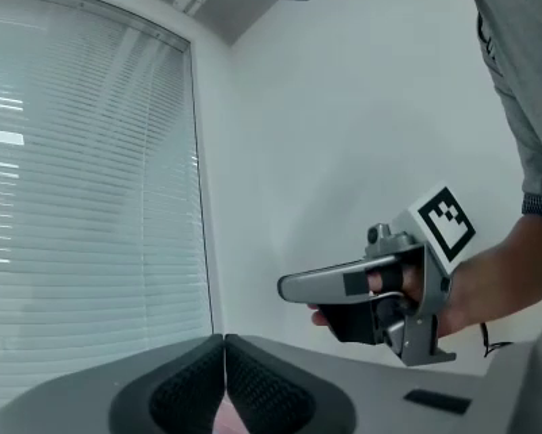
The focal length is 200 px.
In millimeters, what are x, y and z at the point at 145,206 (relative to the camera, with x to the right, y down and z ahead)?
(-290, -30, 417)

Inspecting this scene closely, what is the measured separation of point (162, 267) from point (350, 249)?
1.644 ft

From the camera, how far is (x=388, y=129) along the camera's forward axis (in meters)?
0.576

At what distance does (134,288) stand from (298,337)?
1.655ft

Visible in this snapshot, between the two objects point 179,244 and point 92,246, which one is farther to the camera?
point 179,244

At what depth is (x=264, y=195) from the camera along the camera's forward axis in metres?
0.742

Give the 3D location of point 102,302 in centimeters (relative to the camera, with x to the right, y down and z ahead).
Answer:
(-31.7, 16.3, 28.3)

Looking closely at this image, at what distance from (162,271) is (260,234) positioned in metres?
0.343

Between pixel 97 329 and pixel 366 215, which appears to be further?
pixel 366 215

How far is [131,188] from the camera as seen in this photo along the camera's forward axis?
0.402 m

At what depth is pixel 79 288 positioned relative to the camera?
25.6cm

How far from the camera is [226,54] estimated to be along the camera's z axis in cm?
98.4

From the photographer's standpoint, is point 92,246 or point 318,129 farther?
point 318,129

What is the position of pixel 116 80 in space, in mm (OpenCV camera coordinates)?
(-426, -426, 438)

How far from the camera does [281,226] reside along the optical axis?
0.689 metres

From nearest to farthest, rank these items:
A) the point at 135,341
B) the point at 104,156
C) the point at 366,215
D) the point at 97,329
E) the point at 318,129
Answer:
1. the point at 97,329
2. the point at 135,341
3. the point at 104,156
4. the point at 366,215
5. the point at 318,129

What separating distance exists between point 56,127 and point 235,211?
0.526 m

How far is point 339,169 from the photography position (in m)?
0.638

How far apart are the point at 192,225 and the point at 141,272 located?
0.184 metres

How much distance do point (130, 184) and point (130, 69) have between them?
434 mm

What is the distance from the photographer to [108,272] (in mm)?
311

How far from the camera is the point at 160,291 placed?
1.263 feet

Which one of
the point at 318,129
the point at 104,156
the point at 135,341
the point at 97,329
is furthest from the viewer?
the point at 318,129
